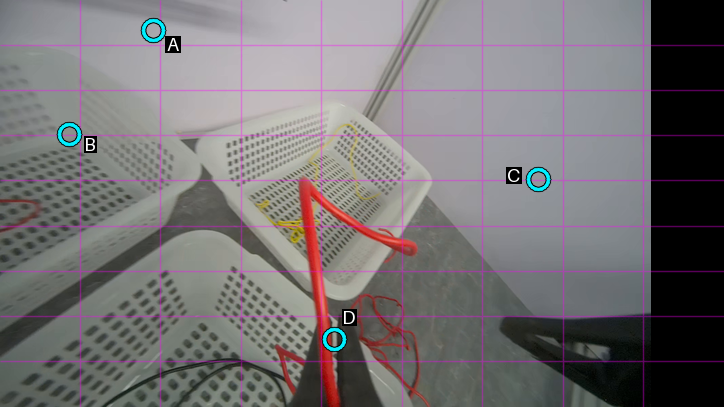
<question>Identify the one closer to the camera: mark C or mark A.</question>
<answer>Mark A</answer>
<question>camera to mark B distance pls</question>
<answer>319 mm</answer>
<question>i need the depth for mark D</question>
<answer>194 mm</answer>
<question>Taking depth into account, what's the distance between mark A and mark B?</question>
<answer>182 mm</answer>
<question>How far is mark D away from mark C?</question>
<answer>555 mm</answer>
